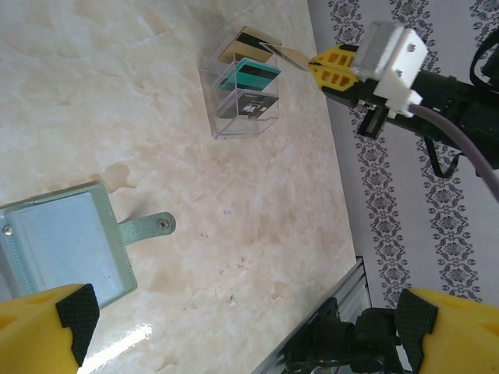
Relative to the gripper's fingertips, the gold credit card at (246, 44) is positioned 0 cm to the left, 7 cm up and 36 cm forward.
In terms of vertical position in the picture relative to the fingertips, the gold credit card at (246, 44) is further up.
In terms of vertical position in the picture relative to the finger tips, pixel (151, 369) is further down.
